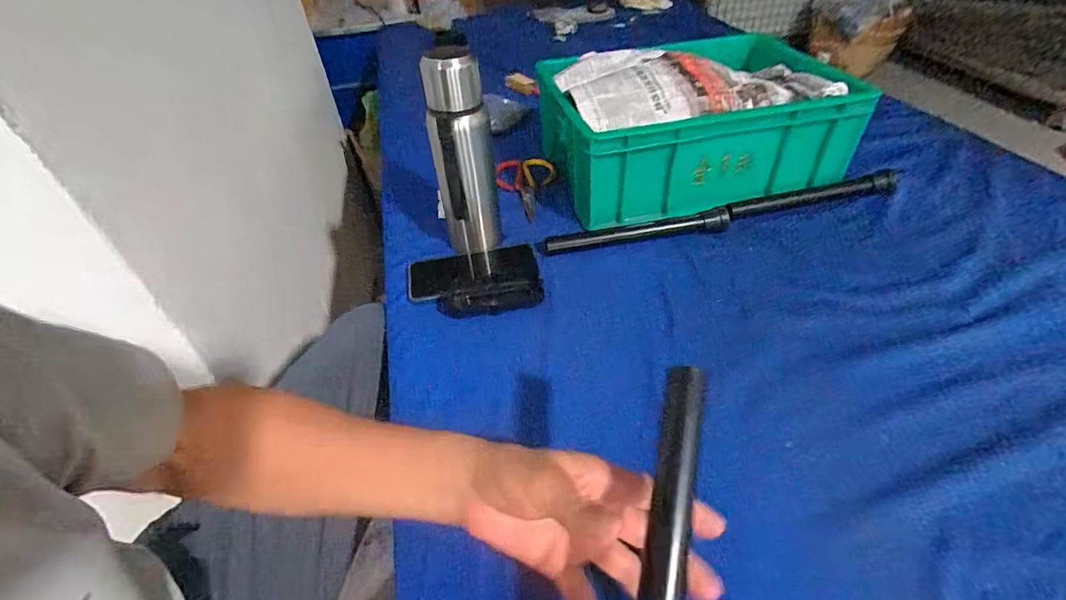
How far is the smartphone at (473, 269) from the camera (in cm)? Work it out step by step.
Edges: (407, 281), (537, 264)
Actual span across the line of sight ~ 16.4 cm
Span in the image = sqrt((537 - 407)**2 + (281 - 264)**2) = 131 px
Focal length ~ 480 px
Distance = focal length * actual span / span in the image = 480 * 16.4 / 131 = 60.1 cm
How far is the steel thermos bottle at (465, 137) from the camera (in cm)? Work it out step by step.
Edges: (444, 45), (479, 252)
Actual span across the line of sight ~ 25.6 cm
Span in the image = sqrt((479 - 444)**2 + (252 - 45)**2) = 210 px
Distance = focal length * actual span / span in the image = 480 * 25.6 / 210 = 58.5 cm
